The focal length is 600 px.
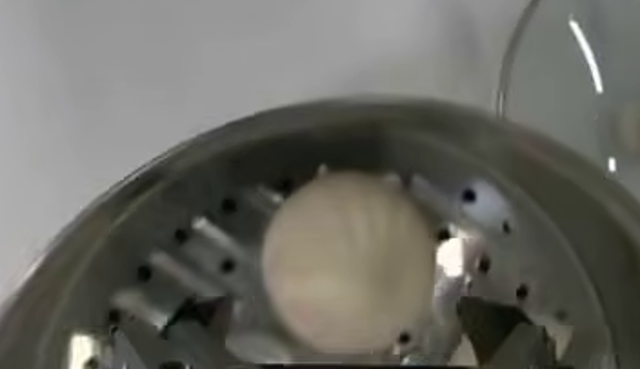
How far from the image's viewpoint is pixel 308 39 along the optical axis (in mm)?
413

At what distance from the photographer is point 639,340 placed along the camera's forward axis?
26.3 cm

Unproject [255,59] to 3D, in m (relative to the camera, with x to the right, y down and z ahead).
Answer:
(-0.044, -0.087, 0.409)

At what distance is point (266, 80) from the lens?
1.346 ft

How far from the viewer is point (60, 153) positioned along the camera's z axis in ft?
1.29

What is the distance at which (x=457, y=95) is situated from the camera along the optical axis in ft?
1.41

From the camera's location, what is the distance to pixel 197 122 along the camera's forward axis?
40.5 centimetres

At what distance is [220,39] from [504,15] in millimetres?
207

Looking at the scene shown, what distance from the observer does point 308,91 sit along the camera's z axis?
415mm

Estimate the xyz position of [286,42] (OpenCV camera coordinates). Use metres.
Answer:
(-0.023, -0.099, 0.411)

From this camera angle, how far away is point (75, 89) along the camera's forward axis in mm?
392

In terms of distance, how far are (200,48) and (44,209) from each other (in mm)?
150

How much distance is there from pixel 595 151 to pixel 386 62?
0.573 feet

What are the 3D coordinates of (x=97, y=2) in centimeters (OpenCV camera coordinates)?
(-14.8, -12.1, 39.2)

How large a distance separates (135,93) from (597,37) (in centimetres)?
34.0

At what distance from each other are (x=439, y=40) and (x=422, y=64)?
0.02 metres

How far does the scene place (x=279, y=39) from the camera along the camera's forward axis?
1.346 ft

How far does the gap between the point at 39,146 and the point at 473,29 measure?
0.31m
